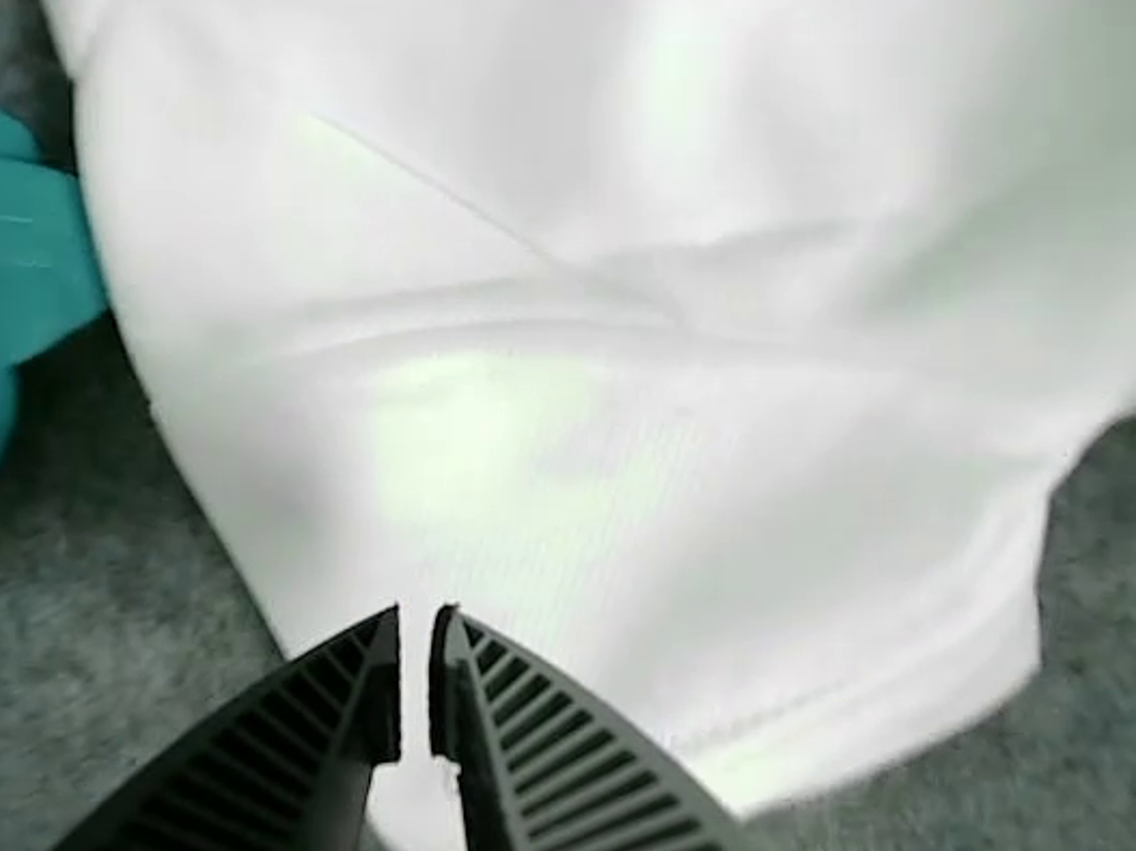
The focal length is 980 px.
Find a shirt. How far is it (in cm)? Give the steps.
Location: (621, 365)
Opposite edges: (167, 445), (1087, 445)
Size in the image = 1087 - 167 = 920 px
Physical size ≈ 15.0 cm
Depth = focal length × physical size / size in the image = 980 × 15.0 / 920 = 16.0 cm
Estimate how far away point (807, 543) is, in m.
0.163
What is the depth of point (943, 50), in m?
0.148
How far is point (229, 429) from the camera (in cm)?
16.6
